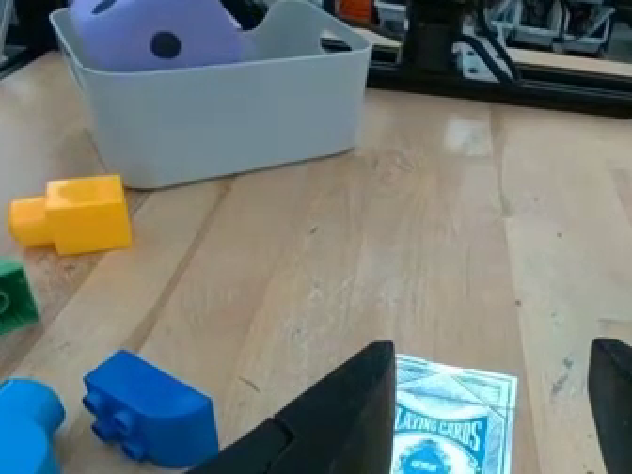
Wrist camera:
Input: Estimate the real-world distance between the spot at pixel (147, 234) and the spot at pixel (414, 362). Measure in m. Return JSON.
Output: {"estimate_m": 0.192}
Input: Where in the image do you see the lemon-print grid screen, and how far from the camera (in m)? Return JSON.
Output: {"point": null, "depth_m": null}
